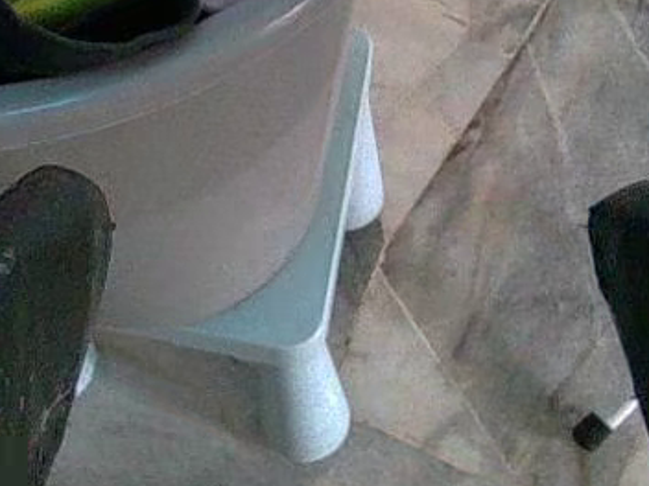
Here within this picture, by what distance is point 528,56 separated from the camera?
35.58 inches

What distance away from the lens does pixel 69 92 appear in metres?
0.192

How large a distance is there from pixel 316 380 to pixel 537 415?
0.909 feet

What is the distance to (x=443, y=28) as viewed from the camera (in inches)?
36.17

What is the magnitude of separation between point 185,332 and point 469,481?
0.360m

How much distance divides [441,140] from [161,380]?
409mm

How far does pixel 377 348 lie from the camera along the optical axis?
75.6 centimetres

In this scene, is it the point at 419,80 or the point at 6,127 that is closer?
the point at 6,127

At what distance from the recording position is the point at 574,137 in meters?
0.860

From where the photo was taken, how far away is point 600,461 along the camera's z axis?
2.368 feet

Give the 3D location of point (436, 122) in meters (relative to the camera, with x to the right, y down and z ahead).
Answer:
(0.132, -0.143, 0.866)

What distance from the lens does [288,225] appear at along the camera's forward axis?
0.417 m

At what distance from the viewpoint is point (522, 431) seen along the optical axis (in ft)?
2.391

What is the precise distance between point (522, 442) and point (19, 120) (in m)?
0.637

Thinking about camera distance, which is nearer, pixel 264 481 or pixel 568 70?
pixel 264 481

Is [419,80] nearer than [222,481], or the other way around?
[222,481]

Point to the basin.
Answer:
(166, 124)

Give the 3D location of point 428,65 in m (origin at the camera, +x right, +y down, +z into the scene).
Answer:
(0.129, -0.219, 0.897)
